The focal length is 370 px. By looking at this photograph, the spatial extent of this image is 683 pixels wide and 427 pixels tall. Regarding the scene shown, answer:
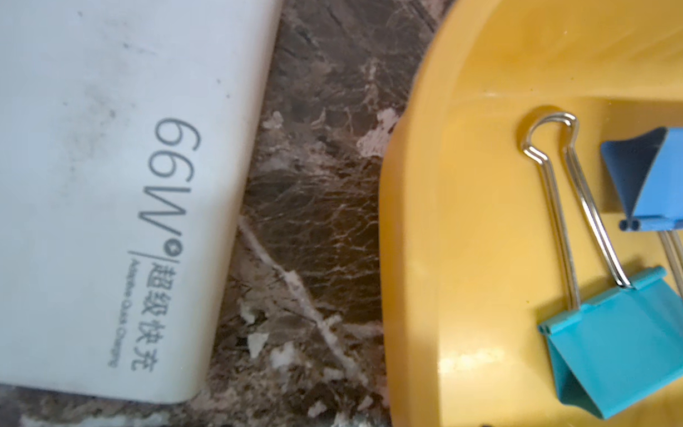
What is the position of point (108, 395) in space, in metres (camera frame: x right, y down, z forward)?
(-0.055, 0.041, 0.090)

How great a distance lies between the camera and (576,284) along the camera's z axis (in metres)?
0.131

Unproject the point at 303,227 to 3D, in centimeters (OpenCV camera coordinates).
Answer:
(-1.2, 0.5, 12.4)

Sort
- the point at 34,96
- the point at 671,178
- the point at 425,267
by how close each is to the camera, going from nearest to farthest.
the point at 425,267
the point at 34,96
the point at 671,178

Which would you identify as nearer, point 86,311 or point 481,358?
point 86,311

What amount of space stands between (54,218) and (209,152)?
1.43 inches

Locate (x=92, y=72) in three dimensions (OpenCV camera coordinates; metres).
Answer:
(-0.056, -0.030, 0.089)

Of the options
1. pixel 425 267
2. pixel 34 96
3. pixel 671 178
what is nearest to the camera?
pixel 425 267

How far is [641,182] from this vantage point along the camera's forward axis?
0.389ft

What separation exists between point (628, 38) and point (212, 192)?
125 millimetres

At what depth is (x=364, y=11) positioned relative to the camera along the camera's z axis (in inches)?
4.91

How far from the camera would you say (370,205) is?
12.6 centimetres

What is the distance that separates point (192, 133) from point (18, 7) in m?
0.043

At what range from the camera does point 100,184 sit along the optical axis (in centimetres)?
8.9

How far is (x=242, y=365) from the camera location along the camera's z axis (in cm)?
12.2

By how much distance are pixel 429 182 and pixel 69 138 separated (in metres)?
0.081

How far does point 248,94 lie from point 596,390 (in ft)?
0.448

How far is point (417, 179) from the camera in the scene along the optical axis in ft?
0.200

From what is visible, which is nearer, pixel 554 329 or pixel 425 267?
pixel 425 267

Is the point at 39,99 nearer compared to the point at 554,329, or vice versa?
the point at 39,99

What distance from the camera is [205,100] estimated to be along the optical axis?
0.093 metres

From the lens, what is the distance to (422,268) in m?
0.061

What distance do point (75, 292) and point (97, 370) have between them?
0.018 m
